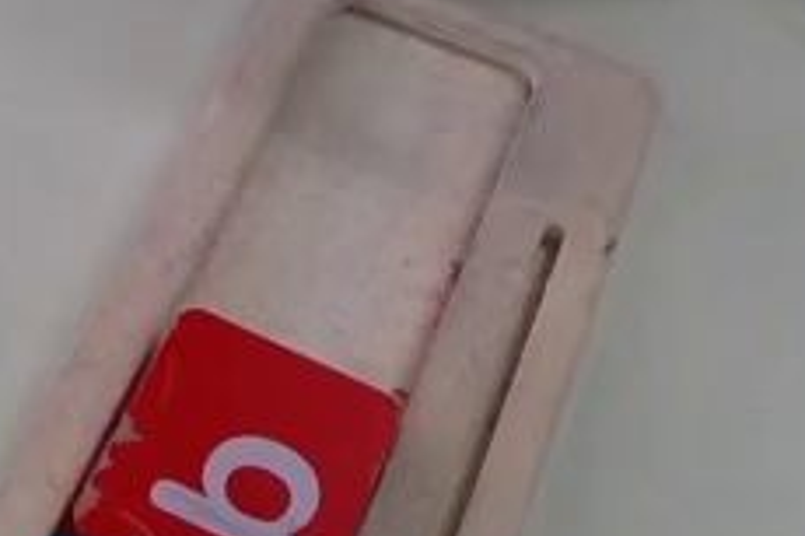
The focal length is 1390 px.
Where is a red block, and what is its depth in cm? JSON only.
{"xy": [246, 453], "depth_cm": 16.6}
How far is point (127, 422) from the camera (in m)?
0.167
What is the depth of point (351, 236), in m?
0.194
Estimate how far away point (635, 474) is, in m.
0.179
